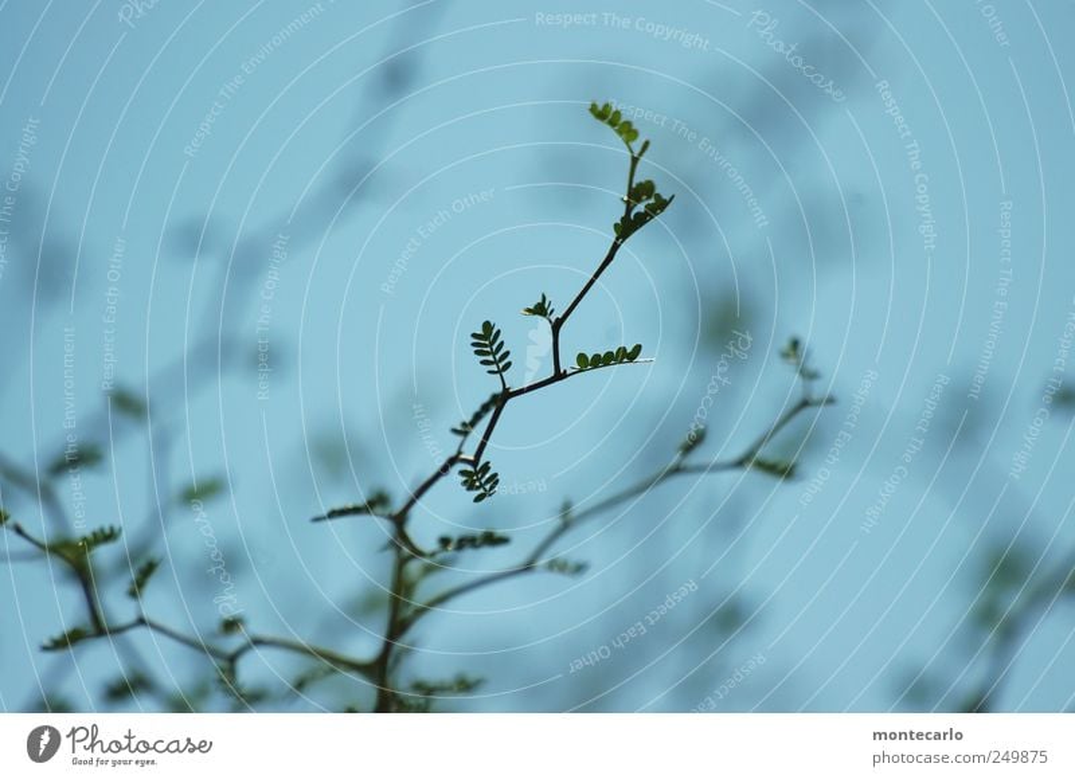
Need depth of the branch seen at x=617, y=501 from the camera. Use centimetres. Roughly 33.6 cm.
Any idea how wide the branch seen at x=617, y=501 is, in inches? Roughly 0.1 in.
